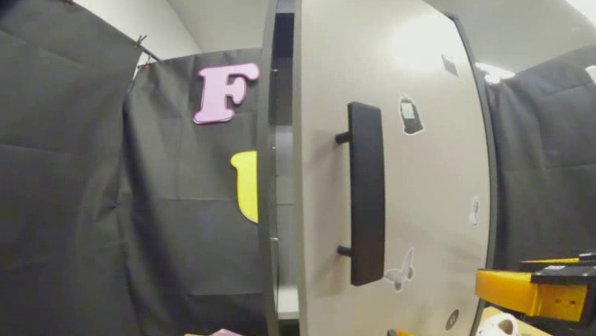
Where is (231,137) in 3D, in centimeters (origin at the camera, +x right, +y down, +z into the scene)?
(-17.4, -9.3, 67.1)

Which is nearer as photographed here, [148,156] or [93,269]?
[93,269]

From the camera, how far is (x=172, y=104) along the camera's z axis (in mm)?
682

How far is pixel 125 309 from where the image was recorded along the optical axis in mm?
458

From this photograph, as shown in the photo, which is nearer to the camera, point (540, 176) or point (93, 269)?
point (93, 269)

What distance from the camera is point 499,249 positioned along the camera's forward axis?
66.4cm

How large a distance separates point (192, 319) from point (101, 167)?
48.9 cm

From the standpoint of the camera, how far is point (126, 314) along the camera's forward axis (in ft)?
1.49

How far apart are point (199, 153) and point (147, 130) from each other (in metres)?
0.18

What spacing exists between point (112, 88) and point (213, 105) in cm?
32.0

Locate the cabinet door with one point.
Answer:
[390,187]

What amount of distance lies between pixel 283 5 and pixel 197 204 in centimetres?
51.5

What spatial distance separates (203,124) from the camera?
0.68 metres

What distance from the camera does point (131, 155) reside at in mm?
608

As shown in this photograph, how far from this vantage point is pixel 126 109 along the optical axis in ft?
2.11

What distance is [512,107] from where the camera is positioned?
0.78 metres

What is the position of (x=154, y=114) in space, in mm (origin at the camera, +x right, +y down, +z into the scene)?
(-407, -184, 662)
